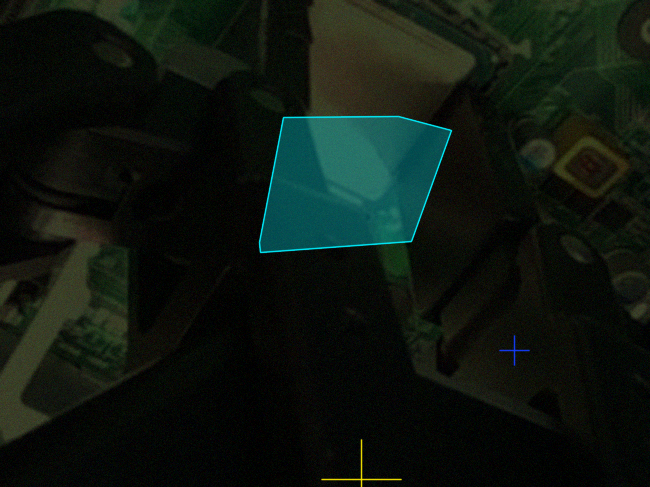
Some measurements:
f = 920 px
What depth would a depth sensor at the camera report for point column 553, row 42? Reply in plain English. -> That's 0.156 m.
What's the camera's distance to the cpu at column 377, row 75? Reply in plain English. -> Around 0.150 m.
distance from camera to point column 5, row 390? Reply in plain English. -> 0.172 m, roughly.
